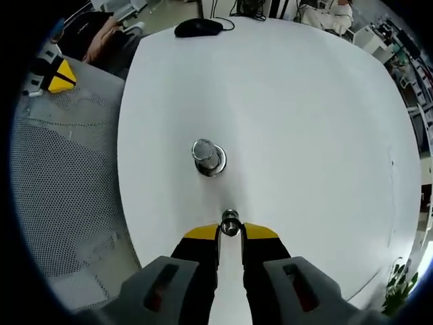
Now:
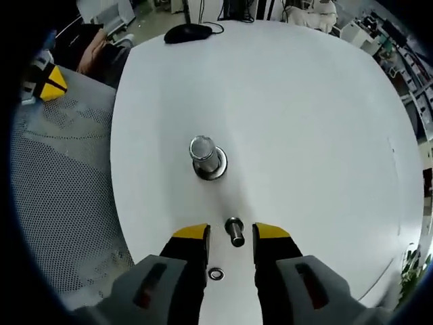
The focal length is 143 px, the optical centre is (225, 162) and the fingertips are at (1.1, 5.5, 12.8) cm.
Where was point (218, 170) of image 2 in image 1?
[218, 167]
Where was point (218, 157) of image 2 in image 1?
[218, 155]
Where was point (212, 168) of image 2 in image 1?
[212, 165]
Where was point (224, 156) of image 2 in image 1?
[223, 154]
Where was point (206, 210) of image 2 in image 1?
[205, 205]
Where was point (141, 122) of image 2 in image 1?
[148, 116]
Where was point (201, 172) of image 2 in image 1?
[202, 169]
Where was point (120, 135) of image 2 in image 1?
[128, 129]
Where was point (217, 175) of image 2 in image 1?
[217, 172]
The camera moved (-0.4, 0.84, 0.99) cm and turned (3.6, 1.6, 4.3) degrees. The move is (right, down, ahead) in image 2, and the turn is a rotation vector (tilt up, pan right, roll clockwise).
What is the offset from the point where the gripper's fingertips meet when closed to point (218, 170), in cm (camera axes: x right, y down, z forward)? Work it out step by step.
Same point in image 1: (218, 167)
Lens distortion: small
With the camera's turn undone = (218, 167) rotated by (-3.6, -1.6, -4.3) degrees = (215, 177)
Disparity in y = 177 - 170 = 7 px, too small to triangulate
Depth ≈ 14.7 cm
Right of the camera = (x - centre x) × depth / focal length = (218 - 225) × 14.7 / 143 = -0.7 cm
Down from the camera = (y - centre y) × depth / focal length = (170 - 162) × 14.7 / 143 = 0.8 cm
From the fingertips = (right, down, depth) - fingertips = (-0.7, 0.8, 14.7) - (1.1, 5.5, 12.8) = (-1.8, -4.7, 1.9) cm
Between the fingers? no
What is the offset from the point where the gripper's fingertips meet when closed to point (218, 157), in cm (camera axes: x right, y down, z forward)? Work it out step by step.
Same point in image 1: (218, 155)
Lens distortion: small
With the camera's turn undone = (218, 155) rotated by (-3.6, -1.6, -4.3) degrees = (214, 165)
Disparity in y = 165 - 157 = 8 px, too small to triangulate
Depth ≈ 14.9 cm
Right of the camera = (x - centre x) × depth / focal length = (218 - 225) × 14.9 / 143 = -0.7 cm
Down from the camera = (y - centre y) × depth / focal length = (157 - 162) × 14.9 / 143 = -0.5 cm
From the fingertips = (right, down, depth) - fingertips = (-0.7, -0.5, 14.9) - (1.1, 5.5, 12.8) = (-1.8, -6.0, 2.1) cm
Between the fingers? no
